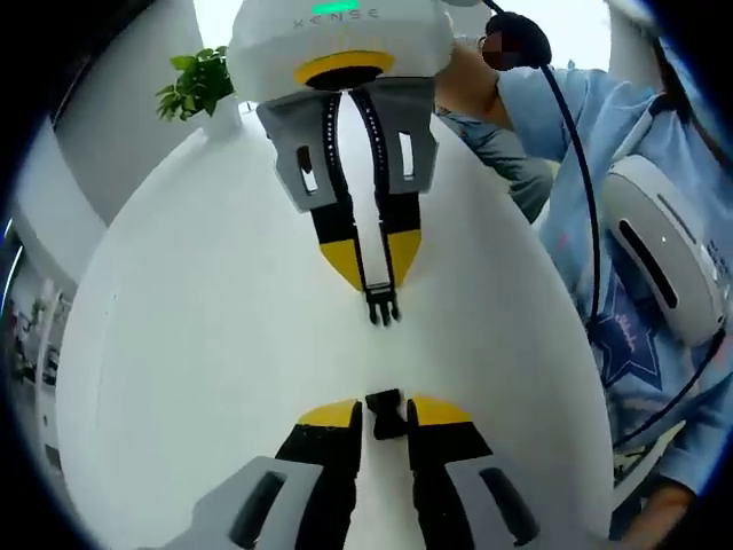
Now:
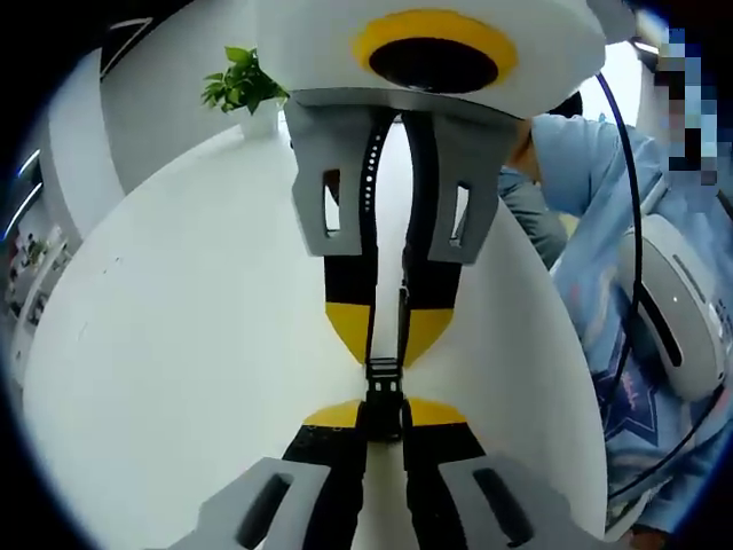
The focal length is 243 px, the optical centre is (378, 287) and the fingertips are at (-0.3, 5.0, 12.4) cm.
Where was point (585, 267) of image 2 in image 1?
[570, 215]
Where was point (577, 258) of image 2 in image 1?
[560, 206]
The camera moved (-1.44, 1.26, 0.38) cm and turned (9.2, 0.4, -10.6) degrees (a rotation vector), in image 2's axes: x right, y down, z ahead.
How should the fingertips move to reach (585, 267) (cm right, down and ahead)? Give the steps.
In image 1: (570, 215)
Lens distortion: too large to triangulate
Depth by eye ≈ 18.2 cm
Right of the camera ≈ 21.5 cm
Down from the camera ≈ -2.1 cm
Offset = (right, down, depth) - fingertips = (21.5, -2.1, 18.2) - (-0.3, 5.0, 12.4) = (21.8, -7.1, 5.8) cm
Would the fingertips close on that exact spot? no
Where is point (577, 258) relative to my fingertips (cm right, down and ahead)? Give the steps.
In image 1: (560, 206)
Lens distortion: too large to triangulate
Depth by eye ≈ 19.9 cm
Right of the camera ≈ 22.0 cm
Down from the camera ≈ -3.3 cm
Offset = (right, down, depth) - fingertips = (22.0, -3.3, 19.9) - (-0.3, 5.0, 12.4) = (22.3, -8.3, 7.5) cm
Would the fingertips close on that exact spot? no
